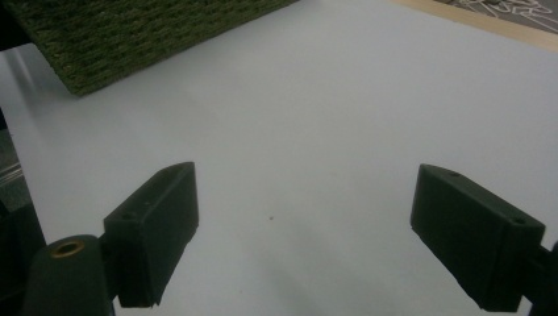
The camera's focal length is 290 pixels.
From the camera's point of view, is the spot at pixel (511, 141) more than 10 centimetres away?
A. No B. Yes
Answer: B
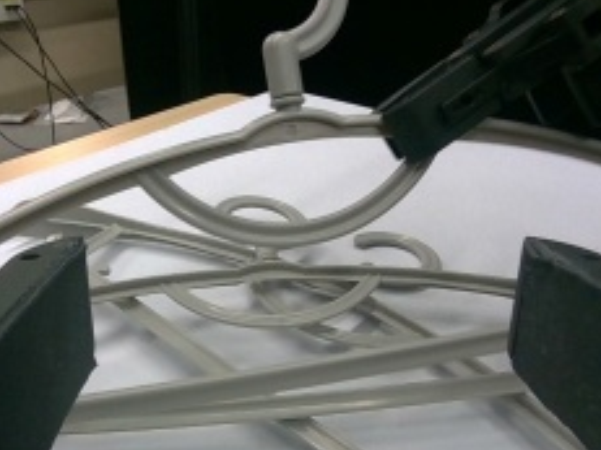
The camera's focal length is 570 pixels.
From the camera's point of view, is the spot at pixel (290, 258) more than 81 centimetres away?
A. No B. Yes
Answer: A
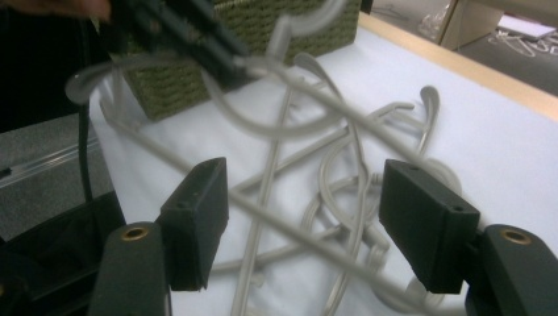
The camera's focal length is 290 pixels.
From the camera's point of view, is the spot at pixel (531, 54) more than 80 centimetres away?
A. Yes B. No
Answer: A
